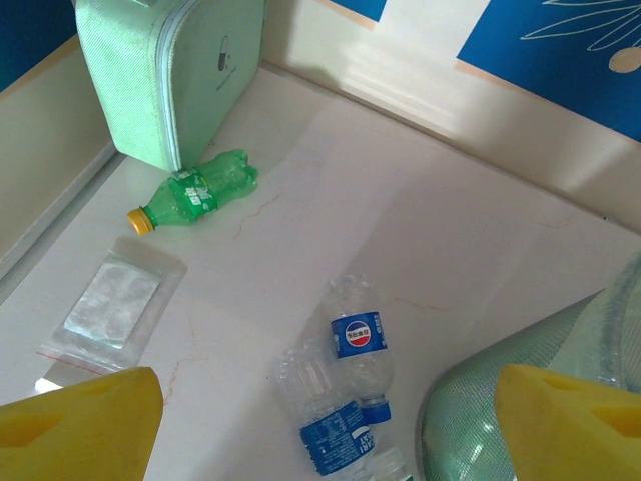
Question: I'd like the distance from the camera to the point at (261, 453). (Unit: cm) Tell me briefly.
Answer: Looks like 39.6 centimeters.

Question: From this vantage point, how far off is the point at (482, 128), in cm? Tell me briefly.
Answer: Roughly 64.5 centimeters from the viewpoint.

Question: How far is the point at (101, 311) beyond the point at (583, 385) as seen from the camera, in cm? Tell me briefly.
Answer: 34.4 centimeters more distance.

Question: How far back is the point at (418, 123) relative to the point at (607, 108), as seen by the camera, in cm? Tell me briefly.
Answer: Close to 13.2 centimeters.

